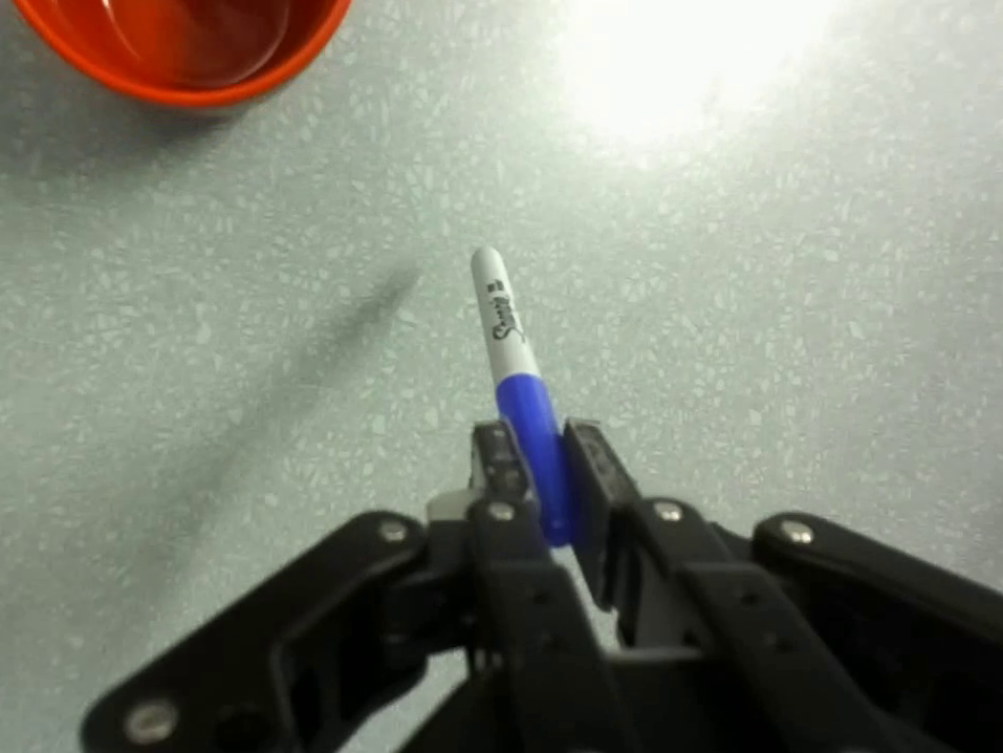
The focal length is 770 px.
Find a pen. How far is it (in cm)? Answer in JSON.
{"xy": [526, 400], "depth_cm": 17.2}
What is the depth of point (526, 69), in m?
0.285
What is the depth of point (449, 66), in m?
0.280
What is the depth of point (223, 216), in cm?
27.7
